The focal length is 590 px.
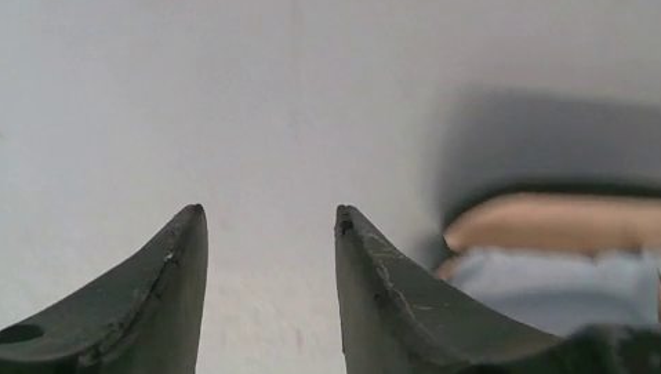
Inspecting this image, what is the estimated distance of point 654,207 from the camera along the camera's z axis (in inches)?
12.03

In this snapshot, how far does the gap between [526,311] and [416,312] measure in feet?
0.903

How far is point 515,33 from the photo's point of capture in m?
0.285

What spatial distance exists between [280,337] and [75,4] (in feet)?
0.609

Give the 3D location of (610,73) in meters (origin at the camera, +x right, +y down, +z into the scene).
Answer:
(0.143, -0.059, 0.316)

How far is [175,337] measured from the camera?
9.8 centimetres

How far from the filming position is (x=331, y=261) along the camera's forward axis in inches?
11.73

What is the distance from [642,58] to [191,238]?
0.942 ft

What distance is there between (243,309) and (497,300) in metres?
0.138

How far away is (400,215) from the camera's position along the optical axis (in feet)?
0.991

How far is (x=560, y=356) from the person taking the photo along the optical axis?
0.040 metres

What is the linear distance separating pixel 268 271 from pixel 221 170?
2.29 inches

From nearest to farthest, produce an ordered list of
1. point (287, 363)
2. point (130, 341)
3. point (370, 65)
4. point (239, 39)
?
1. point (130, 341)
2. point (239, 39)
3. point (370, 65)
4. point (287, 363)

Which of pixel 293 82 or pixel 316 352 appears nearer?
pixel 293 82

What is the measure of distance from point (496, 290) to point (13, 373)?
31.0 cm

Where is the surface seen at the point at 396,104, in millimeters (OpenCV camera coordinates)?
(30, -39, 277)

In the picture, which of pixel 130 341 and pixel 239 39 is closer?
pixel 130 341

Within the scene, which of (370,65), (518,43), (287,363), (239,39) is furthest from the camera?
(287,363)

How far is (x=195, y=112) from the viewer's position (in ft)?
0.798

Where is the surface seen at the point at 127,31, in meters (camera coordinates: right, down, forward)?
(-0.079, -0.061, 0.221)

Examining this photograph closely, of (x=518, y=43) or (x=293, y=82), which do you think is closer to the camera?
(x=293, y=82)

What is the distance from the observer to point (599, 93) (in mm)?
317

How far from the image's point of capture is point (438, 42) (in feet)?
0.893
